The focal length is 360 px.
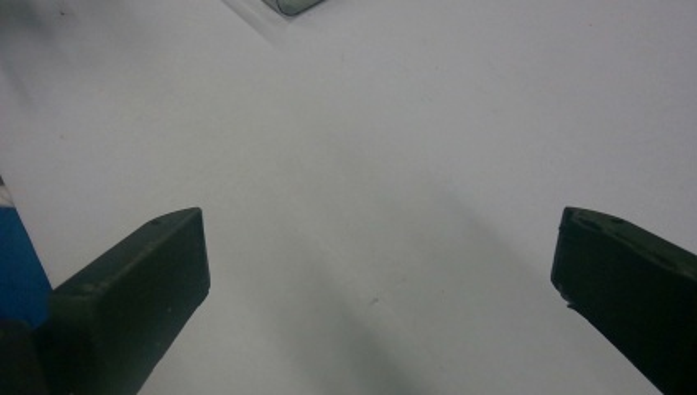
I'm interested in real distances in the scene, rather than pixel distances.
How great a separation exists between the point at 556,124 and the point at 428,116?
82 mm

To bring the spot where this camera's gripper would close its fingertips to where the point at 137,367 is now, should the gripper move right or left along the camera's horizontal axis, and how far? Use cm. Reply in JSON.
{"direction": "left", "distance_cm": 4.8}

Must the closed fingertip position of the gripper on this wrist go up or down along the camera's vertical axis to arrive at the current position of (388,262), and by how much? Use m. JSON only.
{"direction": "down", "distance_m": 0.027}

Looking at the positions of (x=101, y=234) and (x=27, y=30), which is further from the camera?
(x=27, y=30)

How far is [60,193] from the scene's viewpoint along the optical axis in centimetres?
20.8

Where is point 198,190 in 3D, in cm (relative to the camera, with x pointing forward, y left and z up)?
(20.8, 8.7, 0.4)

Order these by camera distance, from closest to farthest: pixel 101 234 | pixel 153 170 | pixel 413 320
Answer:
pixel 413 320 < pixel 101 234 < pixel 153 170

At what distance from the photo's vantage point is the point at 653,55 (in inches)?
10.13

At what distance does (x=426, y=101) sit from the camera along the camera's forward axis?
0.783 feet

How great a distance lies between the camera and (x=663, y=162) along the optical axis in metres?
0.21

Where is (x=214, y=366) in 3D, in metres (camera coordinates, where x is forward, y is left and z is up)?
(0.163, 0.061, -0.077)

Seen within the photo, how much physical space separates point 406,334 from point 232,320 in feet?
0.28

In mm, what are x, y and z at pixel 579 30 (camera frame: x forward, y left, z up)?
(271, -177, 127)

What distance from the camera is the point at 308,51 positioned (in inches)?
10.41

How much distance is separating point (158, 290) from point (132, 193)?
164 millimetres

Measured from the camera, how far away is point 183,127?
0.23 metres

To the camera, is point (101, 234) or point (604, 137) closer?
point (101, 234)

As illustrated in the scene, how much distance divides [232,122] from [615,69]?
0.879 feet

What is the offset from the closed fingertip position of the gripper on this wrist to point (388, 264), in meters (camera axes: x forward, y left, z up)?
(0.072, -0.012, -0.028)

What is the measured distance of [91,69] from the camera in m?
0.26

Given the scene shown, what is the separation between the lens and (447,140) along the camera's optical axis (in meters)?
0.22

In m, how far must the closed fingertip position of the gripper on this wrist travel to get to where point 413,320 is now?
0.08

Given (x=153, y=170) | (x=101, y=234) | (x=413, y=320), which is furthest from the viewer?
(x=153, y=170)

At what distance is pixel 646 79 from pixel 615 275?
0.815 feet

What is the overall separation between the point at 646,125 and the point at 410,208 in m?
0.17

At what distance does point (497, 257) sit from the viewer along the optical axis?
0.19 m

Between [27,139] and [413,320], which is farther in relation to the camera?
[27,139]
